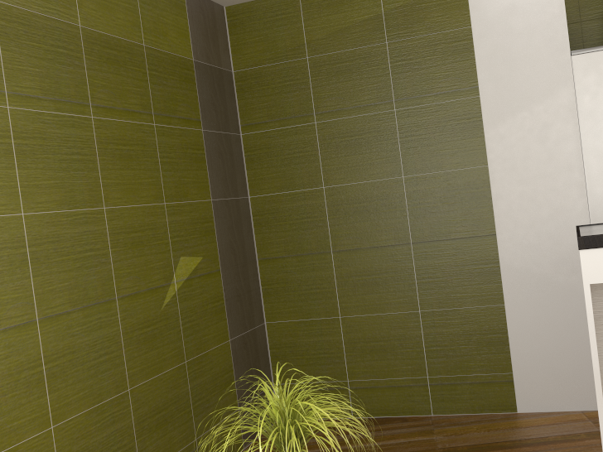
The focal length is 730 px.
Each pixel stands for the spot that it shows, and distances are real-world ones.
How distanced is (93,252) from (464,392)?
2418mm

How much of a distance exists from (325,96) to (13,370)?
8.52 feet

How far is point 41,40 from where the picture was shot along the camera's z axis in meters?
3.12

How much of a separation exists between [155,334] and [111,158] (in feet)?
2.90

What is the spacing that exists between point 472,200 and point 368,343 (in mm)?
1118

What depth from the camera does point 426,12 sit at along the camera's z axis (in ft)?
14.4

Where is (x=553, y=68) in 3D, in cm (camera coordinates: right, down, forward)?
(145, -91, 415)

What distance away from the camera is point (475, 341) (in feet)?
14.5

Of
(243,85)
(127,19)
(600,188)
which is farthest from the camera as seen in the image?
(243,85)

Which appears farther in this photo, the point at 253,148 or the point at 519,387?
the point at 253,148

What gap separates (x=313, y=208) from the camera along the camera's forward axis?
15.5 ft

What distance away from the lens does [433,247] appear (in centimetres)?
446

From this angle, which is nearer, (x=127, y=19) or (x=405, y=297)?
(x=127, y=19)

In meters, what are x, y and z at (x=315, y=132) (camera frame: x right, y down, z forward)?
(0.09, -0.59, 4.68)

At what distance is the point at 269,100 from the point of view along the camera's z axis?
477cm

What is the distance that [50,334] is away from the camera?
9.76 feet

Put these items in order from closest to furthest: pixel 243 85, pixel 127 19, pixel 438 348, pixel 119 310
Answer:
pixel 119 310 → pixel 127 19 → pixel 438 348 → pixel 243 85

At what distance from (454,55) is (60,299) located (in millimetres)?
2640

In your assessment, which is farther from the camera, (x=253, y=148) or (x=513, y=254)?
(x=253, y=148)

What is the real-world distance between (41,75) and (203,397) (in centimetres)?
189

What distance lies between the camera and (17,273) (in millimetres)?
2847

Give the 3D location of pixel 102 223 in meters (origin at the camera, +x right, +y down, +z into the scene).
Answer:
(-0.89, -0.01, 3.37)

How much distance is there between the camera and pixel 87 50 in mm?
3404
